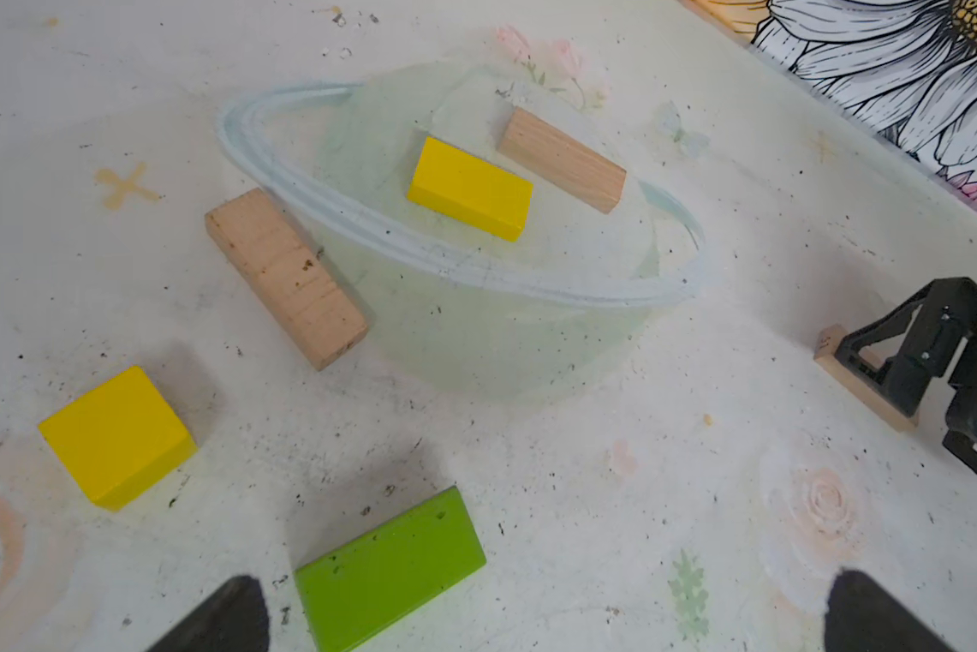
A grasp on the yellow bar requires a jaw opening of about 3.3 cm.
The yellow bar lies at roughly 29.6 cm from the camera.
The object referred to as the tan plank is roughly 7.7 cm long.
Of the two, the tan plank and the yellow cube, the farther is the tan plank.
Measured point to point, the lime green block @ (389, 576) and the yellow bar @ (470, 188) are 17.0 cm apart.
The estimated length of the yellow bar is 6.0 cm.
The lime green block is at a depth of 20.1 cm.
